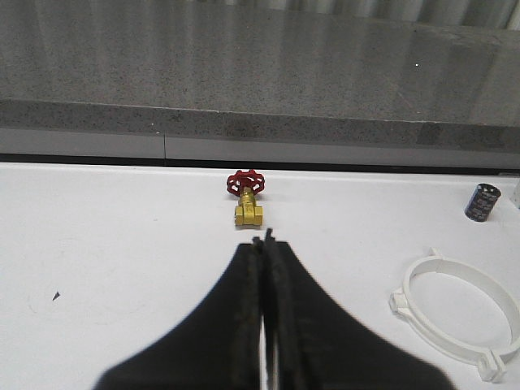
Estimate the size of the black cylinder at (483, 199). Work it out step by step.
Actual size: about 5.4 cm
Endpoints: (473, 220), (491, 185)
Size in the image = sqrt((491 - 473)^2 + (220 - 185)^2) = 39 px
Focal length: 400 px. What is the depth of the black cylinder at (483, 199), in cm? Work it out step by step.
Depth = focal length * actual size / size in the image = 400 * 5.4 / 39 = 55.4 cm
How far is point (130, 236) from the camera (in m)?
0.471
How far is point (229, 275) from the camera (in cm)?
10.1
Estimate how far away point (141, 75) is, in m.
0.618
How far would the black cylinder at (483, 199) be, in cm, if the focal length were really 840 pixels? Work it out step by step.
Depth = focal length * actual size / size in the image = 840 * 5.4 / 39 = 116.3 cm
